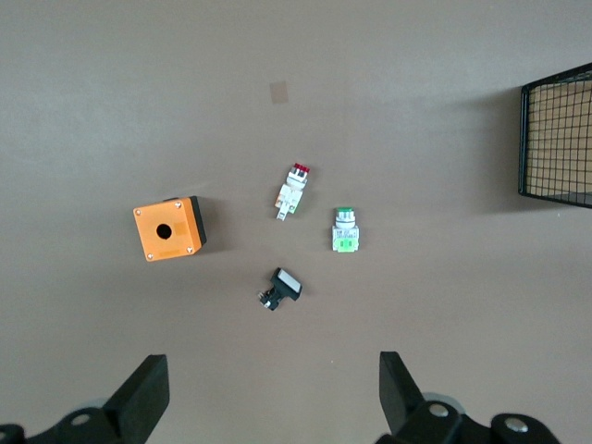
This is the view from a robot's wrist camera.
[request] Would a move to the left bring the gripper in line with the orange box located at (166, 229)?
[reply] yes
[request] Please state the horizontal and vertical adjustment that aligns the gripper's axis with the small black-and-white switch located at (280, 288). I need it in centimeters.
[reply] You'd move 1.8 centimeters to the left and 6.4 centimeters down.
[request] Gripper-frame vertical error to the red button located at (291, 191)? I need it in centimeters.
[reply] In the gripper's frame, the vertical correction needed to align with the red button located at (291, 191) is 8.1 centimeters up.
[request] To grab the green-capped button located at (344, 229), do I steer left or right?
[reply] Easy: right.
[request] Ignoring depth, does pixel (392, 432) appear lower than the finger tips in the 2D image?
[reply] Yes.
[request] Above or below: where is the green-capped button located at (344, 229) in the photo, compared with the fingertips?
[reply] The green-capped button located at (344, 229) appears above the fingertips in the photo.
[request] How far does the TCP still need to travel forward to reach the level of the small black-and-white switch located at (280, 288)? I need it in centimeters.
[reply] The small black-and-white switch located at (280, 288): 37.1 centimeters.
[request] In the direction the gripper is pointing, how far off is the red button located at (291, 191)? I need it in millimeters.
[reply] Roughly 358 millimeters.
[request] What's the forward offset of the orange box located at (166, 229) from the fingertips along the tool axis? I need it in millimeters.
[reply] 342 millimeters.
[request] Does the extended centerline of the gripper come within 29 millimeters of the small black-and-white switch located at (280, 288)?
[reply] no
